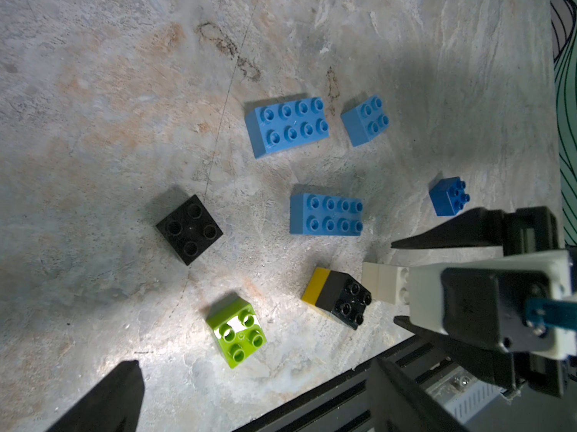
Q1. If a second camera were placed far out along the first camera's view direction, facing back at it, which object would it see as more distant, the darker blue square brick @ (448, 196) or the lime brick @ (237, 336)?
A1. the lime brick

Q2. To get the lime brick @ (237, 336) sharp after focusing on the darker blue square brick @ (448, 196), would the focus have to move farther out?
A2. no

Q3. Which side of the lone black brick @ (188, 228), left or right in the camera view, faces away from the darker blue square brick @ (448, 196)?
A3. left

Q4. Hit the darker blue square brick @ (448, 196) sideways toward the farthest side edge of the frame. Which way is that, left or right?
A4. left

